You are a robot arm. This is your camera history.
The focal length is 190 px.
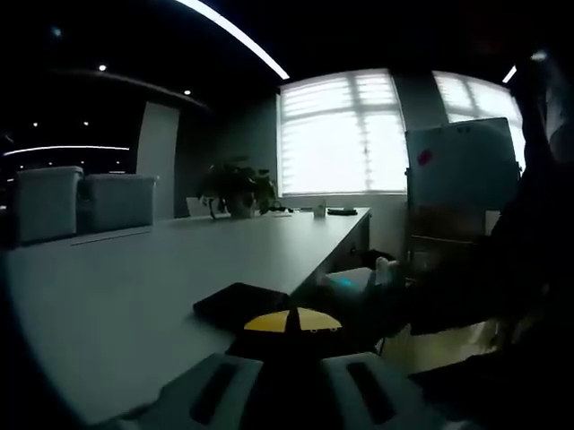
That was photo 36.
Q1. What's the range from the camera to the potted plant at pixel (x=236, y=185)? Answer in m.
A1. ~0.85 m

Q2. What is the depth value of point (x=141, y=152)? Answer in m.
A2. ~2.05 m

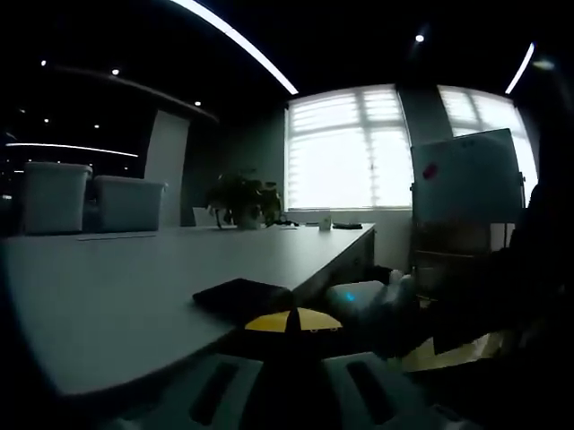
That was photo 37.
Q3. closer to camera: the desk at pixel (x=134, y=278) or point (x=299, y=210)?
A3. The desk at pixel (x=134, y=278)

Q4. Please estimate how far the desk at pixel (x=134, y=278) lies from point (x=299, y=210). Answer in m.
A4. ~2.19 m

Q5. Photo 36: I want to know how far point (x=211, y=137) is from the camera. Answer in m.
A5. ~2.56 m

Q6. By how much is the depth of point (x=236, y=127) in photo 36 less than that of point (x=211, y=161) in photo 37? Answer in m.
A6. 0.67 m

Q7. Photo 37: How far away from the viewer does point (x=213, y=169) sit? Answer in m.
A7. ~3.00 m

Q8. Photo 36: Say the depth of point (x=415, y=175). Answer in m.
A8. ~1.17 m

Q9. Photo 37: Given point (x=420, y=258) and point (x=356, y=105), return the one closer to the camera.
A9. Point (x=420, y=258)

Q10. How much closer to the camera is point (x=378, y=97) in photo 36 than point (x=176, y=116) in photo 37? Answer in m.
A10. 0.85 m

